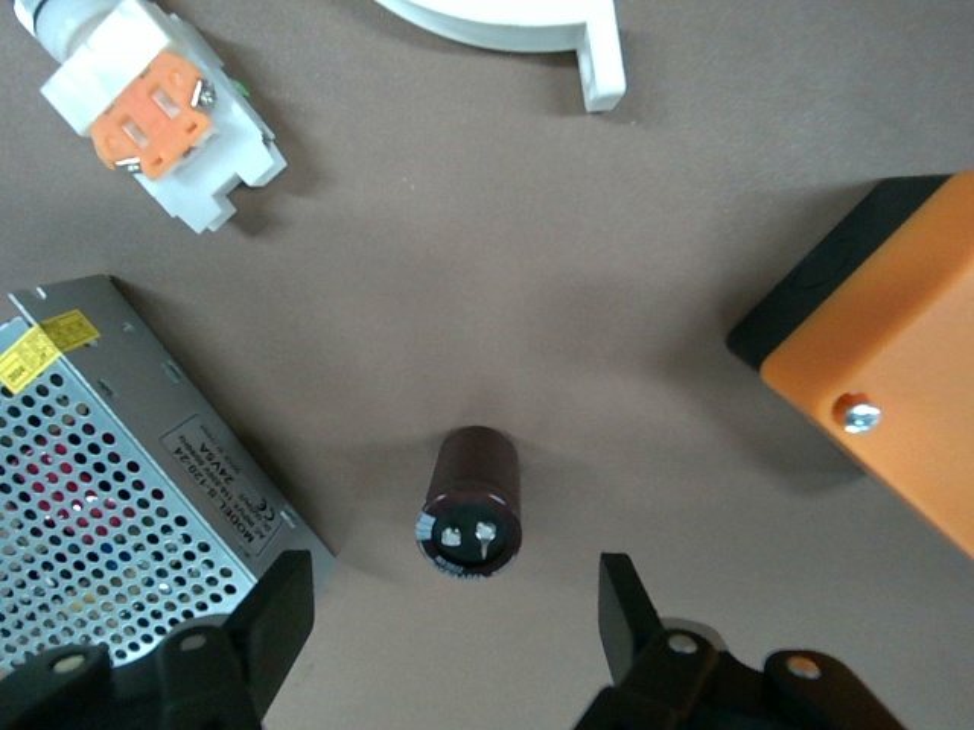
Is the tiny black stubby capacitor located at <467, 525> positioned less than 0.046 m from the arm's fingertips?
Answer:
Yes
